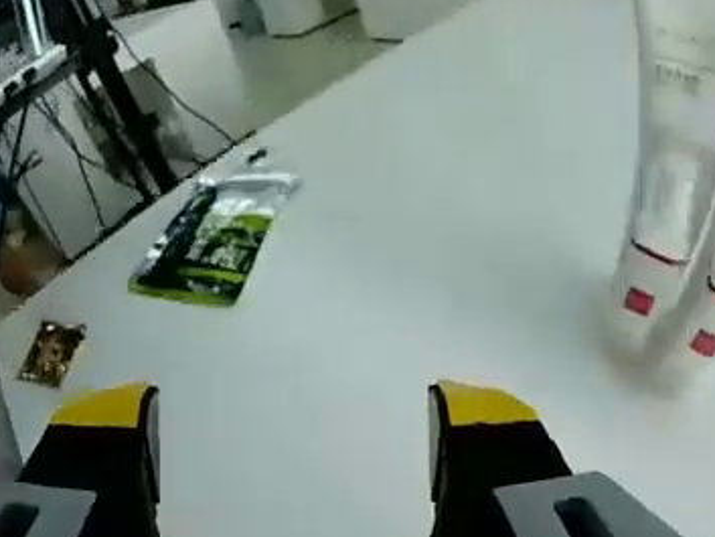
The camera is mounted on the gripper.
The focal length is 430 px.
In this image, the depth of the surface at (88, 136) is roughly 1.44 metres.
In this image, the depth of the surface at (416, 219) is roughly 0.32 metres.
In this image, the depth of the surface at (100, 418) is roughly 0.08 metres.
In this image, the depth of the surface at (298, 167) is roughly 0.40 metres.
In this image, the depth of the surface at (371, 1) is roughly 2.55 metres.
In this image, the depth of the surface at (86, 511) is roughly 0.05 metres.
